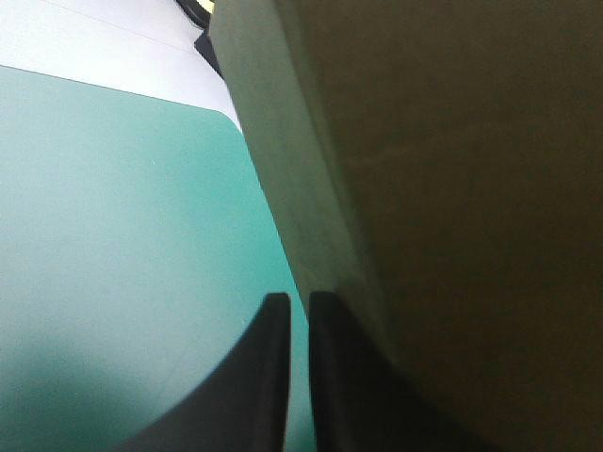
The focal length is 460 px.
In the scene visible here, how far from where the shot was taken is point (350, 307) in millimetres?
106

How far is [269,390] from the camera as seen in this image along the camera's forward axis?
0.07 m

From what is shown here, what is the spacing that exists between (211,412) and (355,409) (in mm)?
21

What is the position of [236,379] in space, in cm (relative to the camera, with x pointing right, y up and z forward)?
(-1.0, -2.9, 7.7)

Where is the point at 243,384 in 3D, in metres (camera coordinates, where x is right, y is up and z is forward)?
(-0.009, -0.029, 0.076)

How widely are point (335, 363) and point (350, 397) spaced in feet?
0.04

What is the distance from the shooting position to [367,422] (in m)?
0.07

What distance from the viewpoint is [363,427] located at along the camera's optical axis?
0.208 ft

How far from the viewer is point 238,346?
3.53 inches

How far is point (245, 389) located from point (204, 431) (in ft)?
0.04

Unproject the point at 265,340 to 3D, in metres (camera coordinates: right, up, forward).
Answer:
(-0.006, -0.027, 0.091)

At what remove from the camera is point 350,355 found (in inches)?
3.35

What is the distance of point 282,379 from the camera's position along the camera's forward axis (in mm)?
90

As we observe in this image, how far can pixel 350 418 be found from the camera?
0.07 metres

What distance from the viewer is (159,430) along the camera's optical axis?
0.06m
